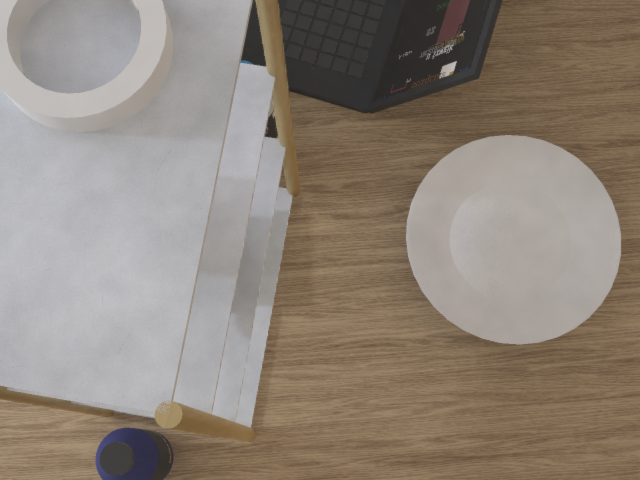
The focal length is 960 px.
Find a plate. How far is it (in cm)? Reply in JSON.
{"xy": [513, 239], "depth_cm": 107.1}
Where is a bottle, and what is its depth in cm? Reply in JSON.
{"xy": [134, 455], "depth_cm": 89.5}
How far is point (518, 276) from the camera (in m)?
1.06
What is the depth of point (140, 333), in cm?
52.5
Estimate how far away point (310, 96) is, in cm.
110.9
